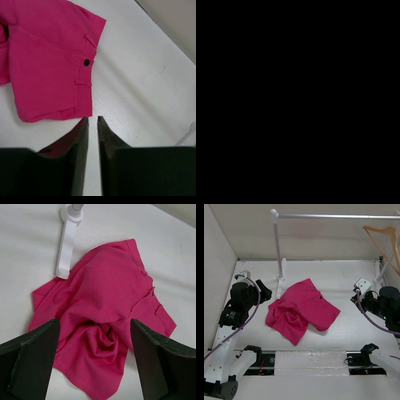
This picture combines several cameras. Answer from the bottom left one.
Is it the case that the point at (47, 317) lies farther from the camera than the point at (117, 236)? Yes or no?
No.
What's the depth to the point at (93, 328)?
14.5 inches.
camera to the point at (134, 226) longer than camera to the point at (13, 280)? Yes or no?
Yes.
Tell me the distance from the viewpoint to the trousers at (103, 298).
13.7 inches.
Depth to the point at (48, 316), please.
14.2 inches.
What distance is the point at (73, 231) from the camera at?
16.6 inches.
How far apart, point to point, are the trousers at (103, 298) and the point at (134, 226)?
13.4 inches.
